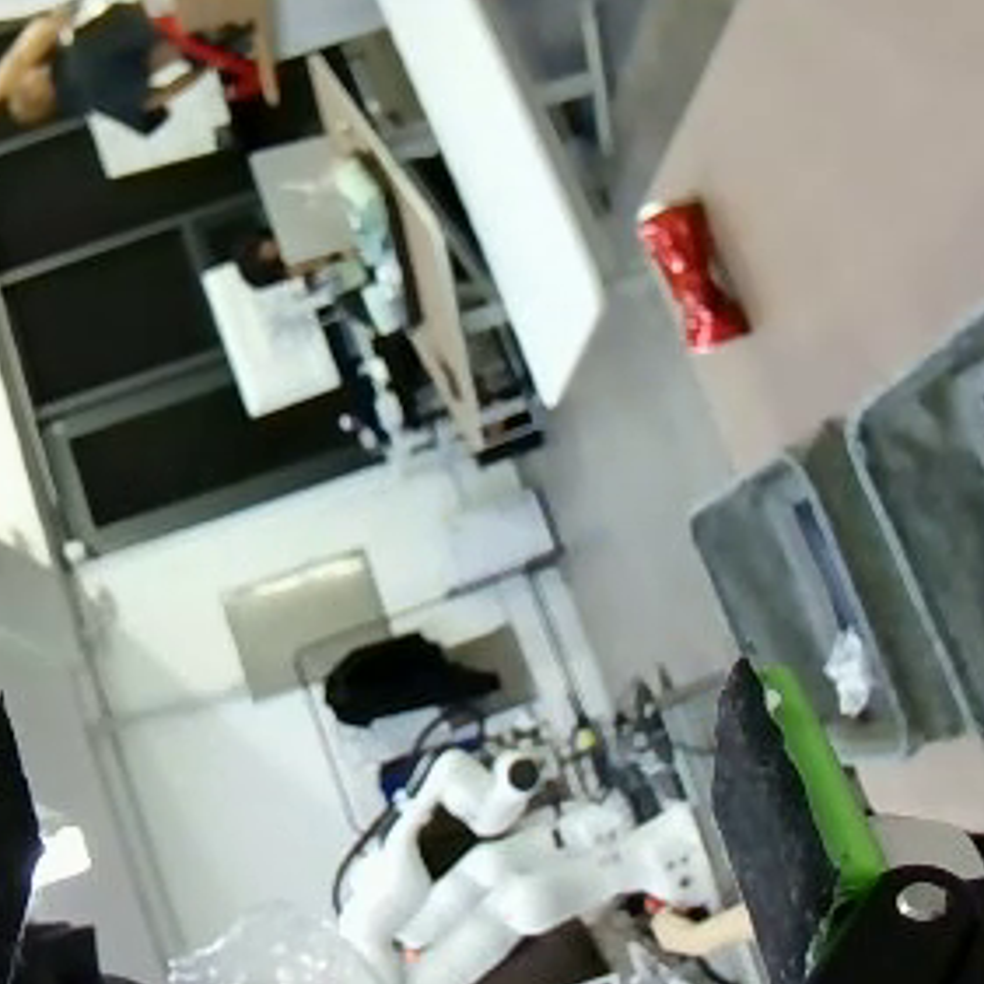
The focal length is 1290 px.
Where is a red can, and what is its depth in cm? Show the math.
Position in the image: (674, 229)
Edge pixels: (664, 204), (719, 344)
Apparent size = √((719 − 664)² + (344 − 204)²) = 150 px
True size ≈ 12.0 cm
Distance from the camera = focal length × true size ÷ apparent size = 1290 × 12.0 ÷ 150 = 103.2 cm
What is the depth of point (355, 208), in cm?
329.0
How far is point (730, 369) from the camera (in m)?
1.081
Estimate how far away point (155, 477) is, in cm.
561.3
